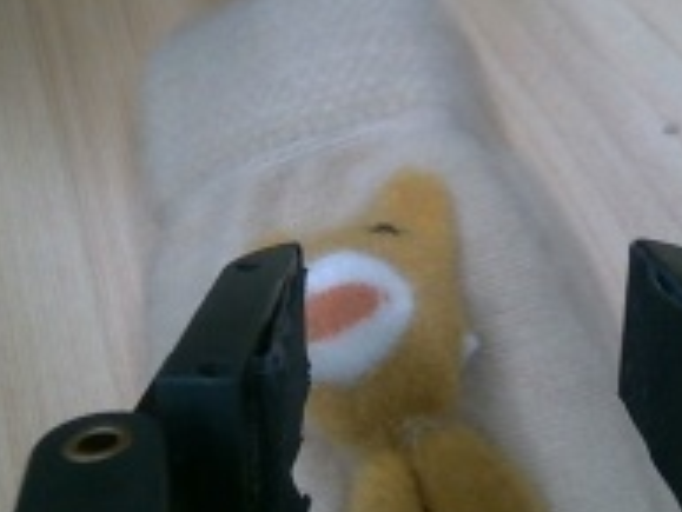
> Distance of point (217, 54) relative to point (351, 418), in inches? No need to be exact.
I get 4 inches.
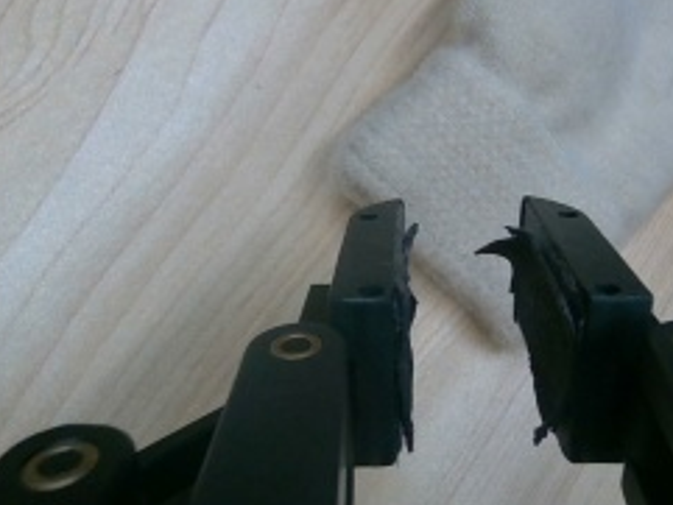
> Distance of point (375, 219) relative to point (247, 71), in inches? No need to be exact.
I get 4 inches.
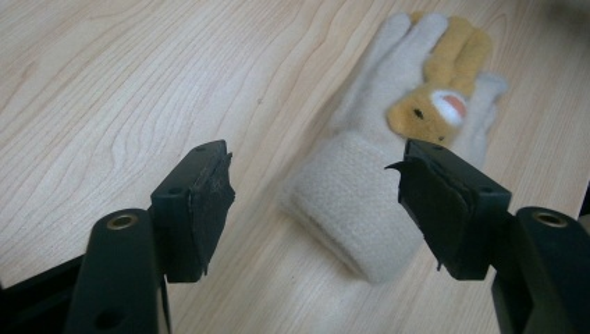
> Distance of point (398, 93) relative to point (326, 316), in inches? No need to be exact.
I get 5 inches.
